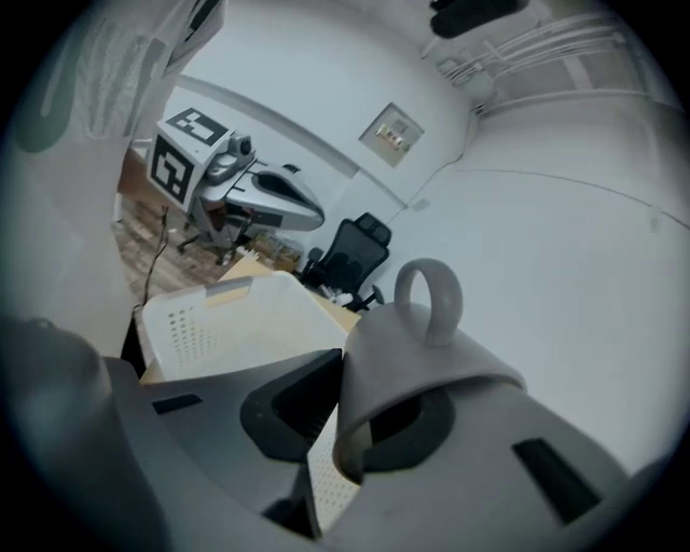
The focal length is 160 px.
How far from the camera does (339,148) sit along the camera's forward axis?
1.305 metres

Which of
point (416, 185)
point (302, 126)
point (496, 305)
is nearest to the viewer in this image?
point (496, 305)

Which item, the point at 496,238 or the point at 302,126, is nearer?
the point at 496,238

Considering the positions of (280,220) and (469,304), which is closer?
(280,220)

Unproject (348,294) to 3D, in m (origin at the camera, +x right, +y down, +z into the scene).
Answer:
(0.017, 0.183, 1.381)

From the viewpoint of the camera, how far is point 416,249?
1345 millimetres

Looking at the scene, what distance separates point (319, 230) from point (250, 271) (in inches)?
50.19

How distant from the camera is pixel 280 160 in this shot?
1332 mm

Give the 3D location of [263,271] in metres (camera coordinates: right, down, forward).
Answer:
(-0.318, -0.009, 0.583)

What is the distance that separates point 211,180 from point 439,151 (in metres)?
1.999

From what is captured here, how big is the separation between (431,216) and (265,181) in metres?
1.524

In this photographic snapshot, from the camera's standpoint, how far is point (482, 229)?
847 millimetres

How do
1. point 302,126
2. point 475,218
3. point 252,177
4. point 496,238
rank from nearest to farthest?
1. point 252,177
2. point 496,238
3. point 475,218
4. point 302,126

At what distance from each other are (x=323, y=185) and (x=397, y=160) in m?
0.773

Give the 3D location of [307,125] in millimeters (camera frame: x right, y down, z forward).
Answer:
(-357, -1354, 1167)

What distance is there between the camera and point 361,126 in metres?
1.206

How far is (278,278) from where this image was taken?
309mm

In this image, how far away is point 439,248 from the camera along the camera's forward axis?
1126 millimetres

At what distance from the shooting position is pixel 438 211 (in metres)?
1.299

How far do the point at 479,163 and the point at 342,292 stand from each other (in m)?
1.719

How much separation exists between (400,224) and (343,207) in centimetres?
64.6

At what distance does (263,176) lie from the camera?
16.0cm

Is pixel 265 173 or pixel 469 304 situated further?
pixel 469 304
